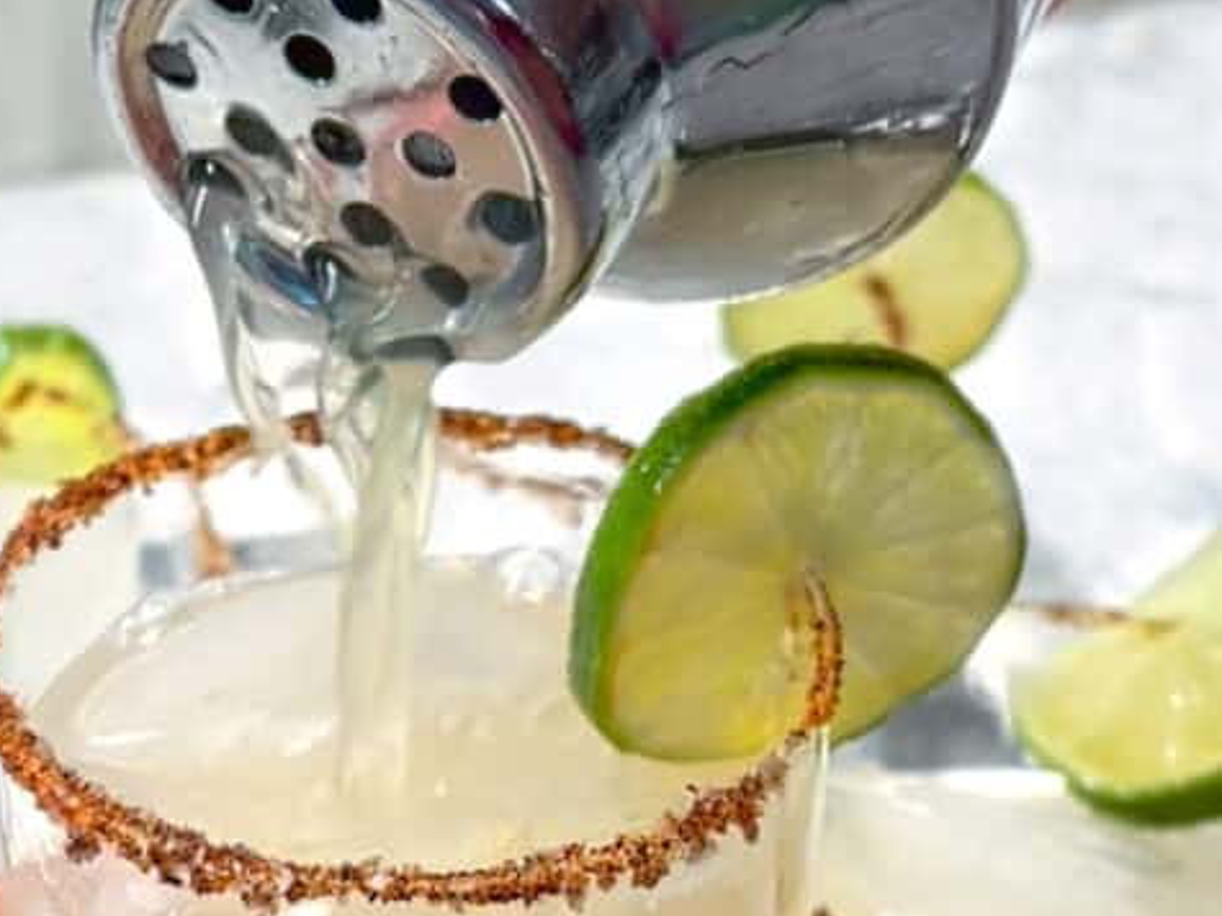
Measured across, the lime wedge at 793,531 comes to 5.0 centimetres.
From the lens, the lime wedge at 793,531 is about 46.9 centimetres away.
